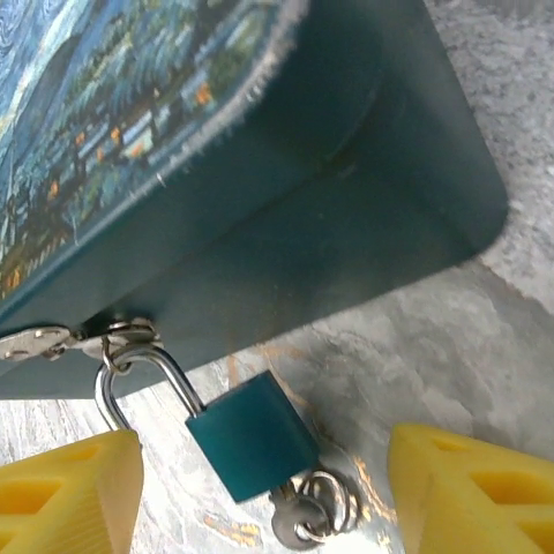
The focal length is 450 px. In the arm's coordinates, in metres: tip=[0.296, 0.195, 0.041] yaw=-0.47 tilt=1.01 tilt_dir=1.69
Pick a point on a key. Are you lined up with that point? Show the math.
Key: at (296, 522)
Where the gripper would land, going straight down: (309, 446)
Error right in the image ≈ -0.010 m
Error up in the image ≈ -0.018 m
Image right, in the arm's axes = (cos(yaw), sin(yaw)) = (cos(-0.47), sin(-0.47)) = (0.892, -0.453)
Image up, in the arm's axes = (-sin(yaw), cos(yaw)) = (0.453, 0.892)
Move = error right × image right + error up × image up = -0.010 × (0.892, -0.453) + (-0.018) × (0.453, 0.892) = (-0.017, -0.012) m
Goal = tip + move = (0.296, 0.195) + (-0.017, -0.012) = (0.279, 0.183) m
Length of the move = √((-0.017)² + (-0.012)²) = 0.021 m
Lined up (within 0.02 m)? 0.021 ≥ 0.02, so no
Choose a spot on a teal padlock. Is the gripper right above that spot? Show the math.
Teal padlock: at (248, 438)
Where the gripper would land, going straight down: (309, 446)
Error right in the image ≈ -0.011 m
Error up in the image ≈ 0.002 m
Image right, in the arm's axes = (cos(yaw), sin(yaw)) = (cos(-0.47), sin(-0.47)) = (0.892, -0.453)
Image up, in the arm's axes = (-sin(yaw), cos(yaw)) = (0.453, 0.892)
Move = error right × image right + error up × image up = -0.011 × (0.892, -0.453) + 0.002 × (0.453, 0.892) = (-0.009, 0.007) m
Goal = tip + move = (0.296, 0.195) + (-0.009, 0.007) = (0.287, 0.202) m
Length of the move = √((-0.009)² + 0.007²) = 0.011 m
Lined up (within 0.02 m)? 0.011 < 0.02, so yes
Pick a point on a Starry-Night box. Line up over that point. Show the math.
Starry-Night box: at (234, 196)
Where the gripper would land, going straight down: (309, 446)
Error right in the image ≈ 0.030 m (measured parallel to the ground, though from here the point appears left of the landing spot)
Error up in the image ≈ 0.031 m
Image right, in the arm's axes = (cos(yaw), sin(yaw)) = (cos(-0.47), sin(-0.47)) = (0.892, -0.453)
Image up, in the arm's axes = (-sin(yaw), cos(yaw)) = (0.453, 0.892)
Move = error right × image right + error up × image up = 0.030 × (0.892, -0.453) + 0.031 × (0.453, 0.892) = (0.041, 0.014) m
Goal = tip + move = (0.296, 0.195) + (0.041, 0.014) = (0.337, 0.209) m
Length of the move = √(0.041² + 0.014²) = 0.043 m
Already lined up (within 0.02 m)? 0.043 ≥ 0.02, so no
